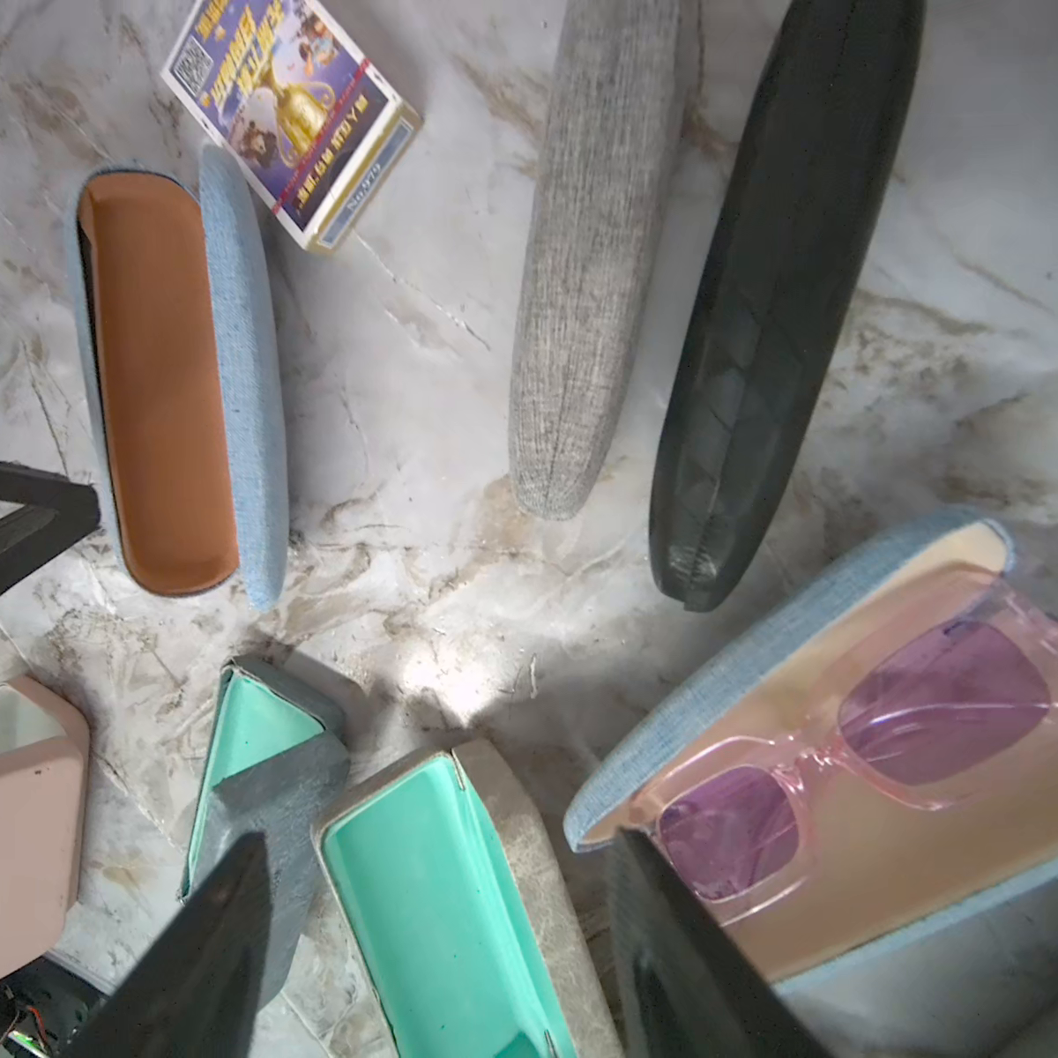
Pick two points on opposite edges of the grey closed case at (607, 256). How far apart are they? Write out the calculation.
True span ≈ 3.3 cm
Edges: (528, 243), (653, 264)
Apparent span = √((653 - 528)² + (264 - 243)²) = 127 px
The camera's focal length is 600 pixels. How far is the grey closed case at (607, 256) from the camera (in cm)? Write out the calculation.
Distance from the camera = focal length × true span / apparent span = 600 × 3.3 / 127 = 15.6 cm
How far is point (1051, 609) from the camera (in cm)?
18.4
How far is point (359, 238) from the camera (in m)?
0.24
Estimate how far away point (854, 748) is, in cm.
18.4
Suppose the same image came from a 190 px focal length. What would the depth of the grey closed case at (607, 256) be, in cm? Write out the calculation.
Distance from the camera = focal length × true span / apparent span = 190 × 3.3 / 127 = 4.9 cm
